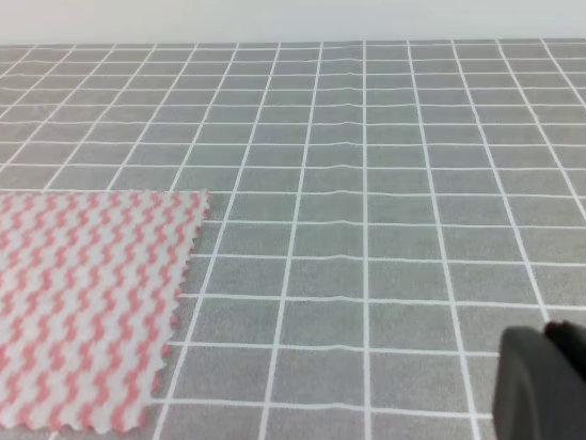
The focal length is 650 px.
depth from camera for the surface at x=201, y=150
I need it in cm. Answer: 52.6cm, roughly.
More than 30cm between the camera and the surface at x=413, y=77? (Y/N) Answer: Y
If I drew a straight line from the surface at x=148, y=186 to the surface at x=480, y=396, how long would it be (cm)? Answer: Looks like 28.4cm.
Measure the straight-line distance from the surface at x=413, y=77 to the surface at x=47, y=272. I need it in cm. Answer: Approximately 39.8cm.
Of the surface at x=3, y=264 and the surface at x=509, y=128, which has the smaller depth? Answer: The surface at x=3, y=264 is nearer.
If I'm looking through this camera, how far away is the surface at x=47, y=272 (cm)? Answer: Depth: 40.1cm.
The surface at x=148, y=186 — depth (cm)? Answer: Roughly 47.9cm from the viewpoint.
